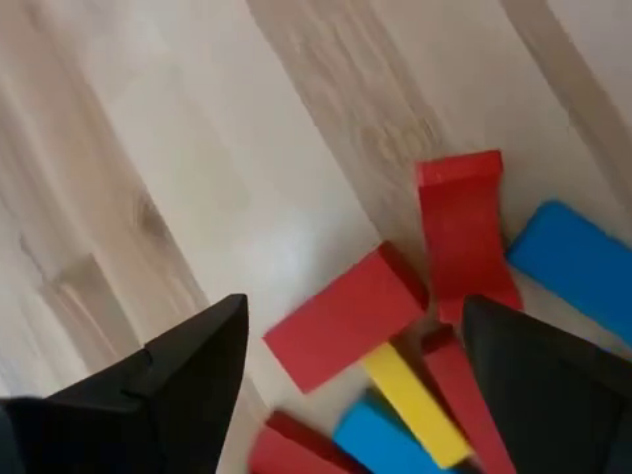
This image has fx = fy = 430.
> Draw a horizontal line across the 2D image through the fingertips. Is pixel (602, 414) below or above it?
below
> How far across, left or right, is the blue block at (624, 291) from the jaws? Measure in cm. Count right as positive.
10.6
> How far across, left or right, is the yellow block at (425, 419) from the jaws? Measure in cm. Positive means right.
3.3
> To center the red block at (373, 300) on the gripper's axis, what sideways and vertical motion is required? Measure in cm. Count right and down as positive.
1.0, 2.3
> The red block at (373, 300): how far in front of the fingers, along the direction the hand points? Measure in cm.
5.1
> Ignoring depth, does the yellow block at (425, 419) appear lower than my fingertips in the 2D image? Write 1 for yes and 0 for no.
1
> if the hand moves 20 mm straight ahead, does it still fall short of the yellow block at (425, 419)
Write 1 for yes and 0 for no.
1
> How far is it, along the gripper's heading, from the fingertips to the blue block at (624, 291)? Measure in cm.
4.8
